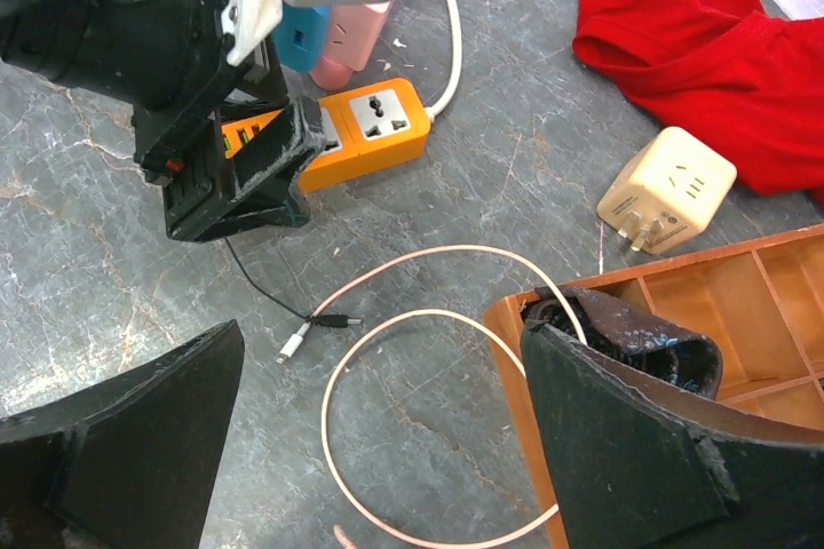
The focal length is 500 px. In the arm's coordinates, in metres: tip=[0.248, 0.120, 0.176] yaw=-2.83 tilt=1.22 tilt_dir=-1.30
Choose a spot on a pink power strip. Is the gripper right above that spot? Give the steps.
Pink power strip: pixel (354, 37)
Spot straight below the gripper: (349, 389)
Error right in the image ~ -0.007 m
Error up in the image ~ 0.213 m
Image right, in the arm's axes = (cos(yaw), sin(yaw)) = (cos(-2.83), sin(-2.83)) = (-0.952, -0.307)
Image up, in the arm's axes = (-sin(yaw), cos(yaw)) = (0.307, -0.952)
Move = error right * image right + error up * image up = -0.007 * (-0.952, -0.307) + 0.213 * (0.307, -0.952) = (0.072, -0.201) m
Target = tip + move = (0.248, 0.120) + (0.072, -0.201) = (0.320, -0.081) m
Distance to move = sqrt(0.072**2 + (-0.201)**2) = 0.214 m
Lined up (within 0.02 m)? 0.214 >= 0.02, so no
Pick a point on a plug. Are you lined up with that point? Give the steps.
Plug: pixel (663, 197)
Spot straight below the gripper: (349, 389)
Error right in the image ~ 0.190 m
Error up in the image ~ 0.115 m
Image right, in the arm's axes = (cos(yaw), sin(yaw)) = (cos(-2.83), sin(-2.83)) = (-0.952, -0.307)
Image up, in the arm's axes = (-sin(yaw), cos(yaw)) = (0.307, -0.952)
Move = error right * image right + error up * image up = 0.190 * (-0.952, -0.307) + 0.115 * (0.307, -0.952) = (-0.146, -0.168) m
Target = tip + move = (0.248, 0.120) + (-0.146, -0.168) = (0.102, -0.048) m
Distance to move = sqrt((-0.146)**2 + (-0.168)**2) = 0.223 m
Lined up (within 0.02 m)? 0.223 >= 0.02, so no
